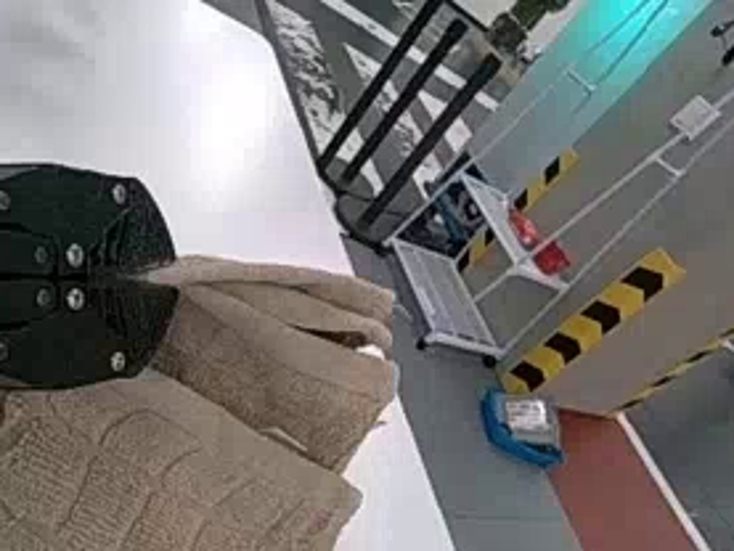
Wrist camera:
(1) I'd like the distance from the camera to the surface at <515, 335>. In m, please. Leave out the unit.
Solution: 2.32
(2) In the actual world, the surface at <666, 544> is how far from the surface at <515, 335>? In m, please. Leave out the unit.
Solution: 1.01
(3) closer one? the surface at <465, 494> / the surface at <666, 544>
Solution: surface at <465, 494>
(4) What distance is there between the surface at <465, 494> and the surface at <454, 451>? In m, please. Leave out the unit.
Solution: 0.15
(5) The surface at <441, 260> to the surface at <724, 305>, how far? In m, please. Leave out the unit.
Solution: 1.14
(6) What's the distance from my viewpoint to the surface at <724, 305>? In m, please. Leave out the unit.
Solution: 2.24
